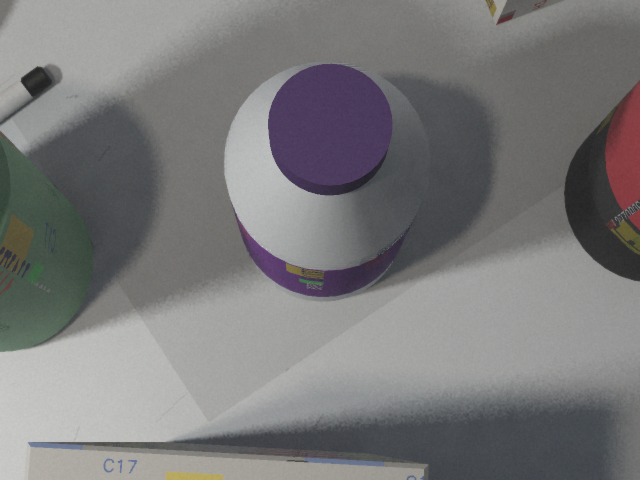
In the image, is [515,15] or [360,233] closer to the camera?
[360,233]

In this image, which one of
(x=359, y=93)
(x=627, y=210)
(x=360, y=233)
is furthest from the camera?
(x=627, y=210)

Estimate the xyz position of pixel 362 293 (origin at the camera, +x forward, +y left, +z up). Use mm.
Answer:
(445, -15, -18)

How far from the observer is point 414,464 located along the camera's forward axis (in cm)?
22.1

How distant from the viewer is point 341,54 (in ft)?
1.503

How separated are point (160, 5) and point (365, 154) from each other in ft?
0.572

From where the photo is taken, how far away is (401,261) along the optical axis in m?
0.447

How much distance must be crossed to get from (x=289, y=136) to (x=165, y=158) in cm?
14.7

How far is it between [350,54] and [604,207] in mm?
110

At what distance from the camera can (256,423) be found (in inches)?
17.26

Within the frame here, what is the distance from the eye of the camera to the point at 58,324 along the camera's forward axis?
0.427 metres

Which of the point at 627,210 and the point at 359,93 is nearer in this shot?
the point at 359,93

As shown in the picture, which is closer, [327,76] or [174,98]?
[327,76]

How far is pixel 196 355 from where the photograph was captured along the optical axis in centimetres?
44.1

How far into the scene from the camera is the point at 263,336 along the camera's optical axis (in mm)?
442

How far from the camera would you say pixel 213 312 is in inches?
17.46

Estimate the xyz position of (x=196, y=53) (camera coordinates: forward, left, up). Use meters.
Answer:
(0.457, 0.043, 0.065)

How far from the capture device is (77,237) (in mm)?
411

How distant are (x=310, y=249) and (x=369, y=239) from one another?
0.016m

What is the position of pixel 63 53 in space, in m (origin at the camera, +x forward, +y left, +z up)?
(0.457, 0.090, 0.065)

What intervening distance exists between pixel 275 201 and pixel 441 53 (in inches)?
5.69

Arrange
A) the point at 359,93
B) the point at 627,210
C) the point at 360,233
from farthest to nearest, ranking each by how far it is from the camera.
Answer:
the point at 627,210 → the point at 360,233 → the point at 359,93

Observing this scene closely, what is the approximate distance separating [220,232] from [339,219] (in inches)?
4.69
